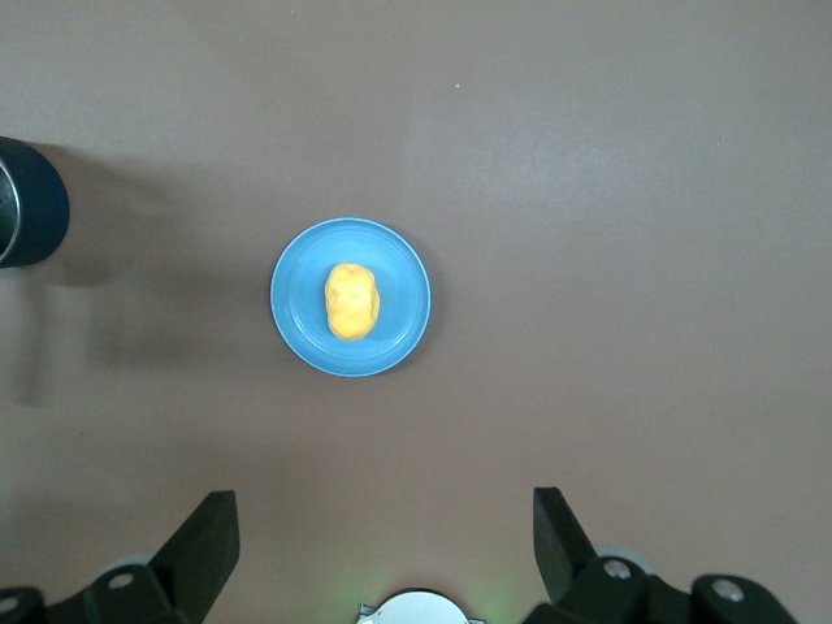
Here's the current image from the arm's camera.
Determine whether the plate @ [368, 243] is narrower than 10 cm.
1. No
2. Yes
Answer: 1. No
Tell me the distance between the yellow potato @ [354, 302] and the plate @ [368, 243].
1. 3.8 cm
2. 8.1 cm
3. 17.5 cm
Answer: 2. 8.1 cm
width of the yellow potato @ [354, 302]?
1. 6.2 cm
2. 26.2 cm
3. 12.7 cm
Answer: 1. 6.2 cm
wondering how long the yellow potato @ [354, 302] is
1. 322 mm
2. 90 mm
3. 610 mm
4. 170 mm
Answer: 2. 90 mm
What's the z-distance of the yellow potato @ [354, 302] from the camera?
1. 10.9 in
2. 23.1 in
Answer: 2. 23.1 in
